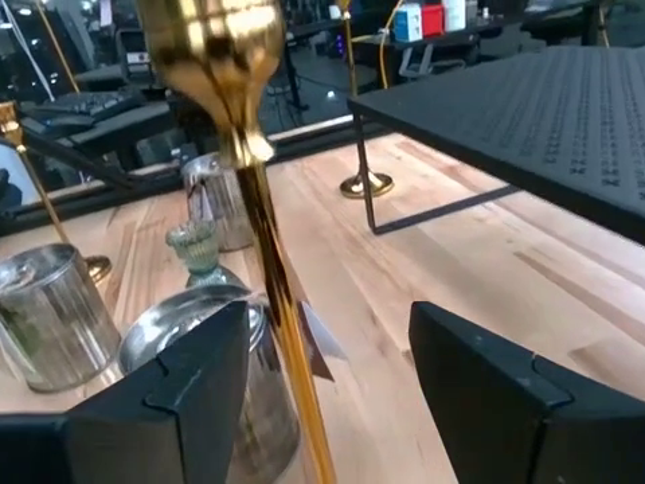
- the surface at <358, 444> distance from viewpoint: 248 mm
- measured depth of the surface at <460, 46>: 3443 mm
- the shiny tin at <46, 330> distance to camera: 300 mm
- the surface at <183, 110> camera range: 638 mm
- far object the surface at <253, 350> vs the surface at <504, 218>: the surface at <504, 218>
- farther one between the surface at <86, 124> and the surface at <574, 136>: the surface at <86, 124>
